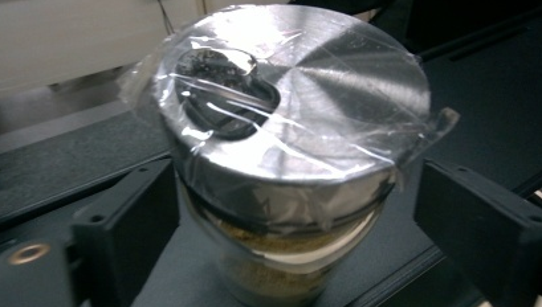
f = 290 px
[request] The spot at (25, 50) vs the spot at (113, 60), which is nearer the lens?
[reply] The spot at (25, 50)
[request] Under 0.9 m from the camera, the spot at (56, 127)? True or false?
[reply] False
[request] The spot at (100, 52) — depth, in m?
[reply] ~1.41 m
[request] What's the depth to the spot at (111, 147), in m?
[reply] ~1.41 m
